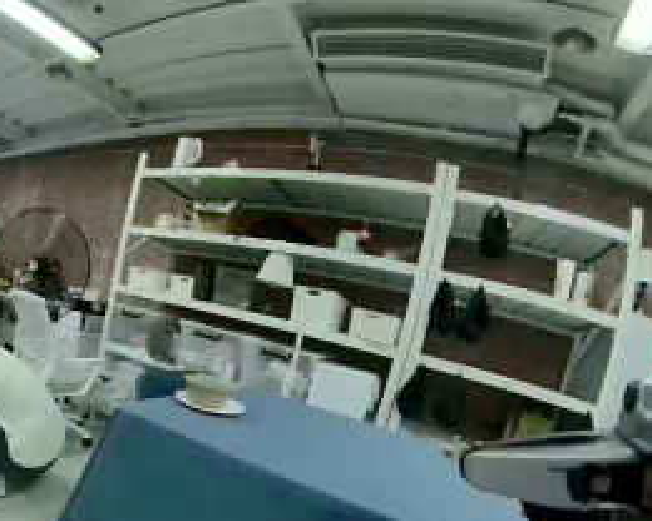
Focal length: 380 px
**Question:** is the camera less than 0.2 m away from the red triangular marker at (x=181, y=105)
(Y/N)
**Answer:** No red triangular marker in this image

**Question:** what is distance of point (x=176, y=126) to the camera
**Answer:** Roughly 3.34 m

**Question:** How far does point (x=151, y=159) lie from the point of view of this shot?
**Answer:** Roughly 3.50 m

